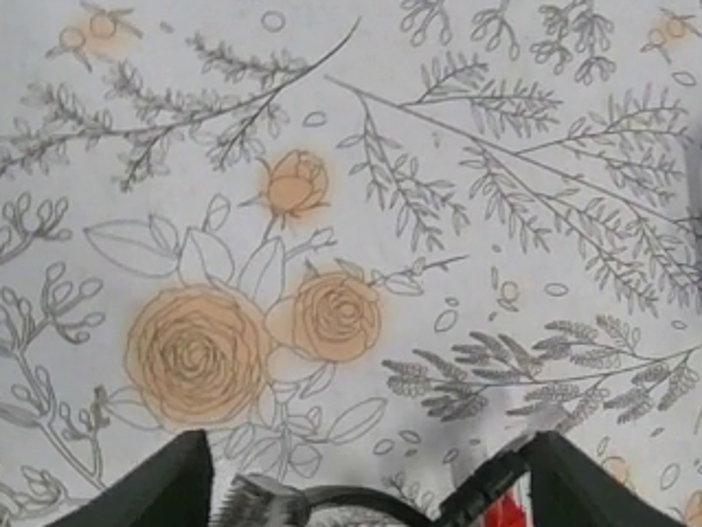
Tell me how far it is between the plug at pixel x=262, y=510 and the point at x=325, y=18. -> about 143 millimetres
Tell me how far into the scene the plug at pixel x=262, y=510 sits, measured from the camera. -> about 258 millimetres
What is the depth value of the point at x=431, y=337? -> about 281 millimetres
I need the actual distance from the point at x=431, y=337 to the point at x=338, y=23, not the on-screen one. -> about 97 millimetres
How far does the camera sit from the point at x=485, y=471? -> about 252 millimetres
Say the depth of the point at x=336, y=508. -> about 266 millimetres
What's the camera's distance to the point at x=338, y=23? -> about 284 millimetres
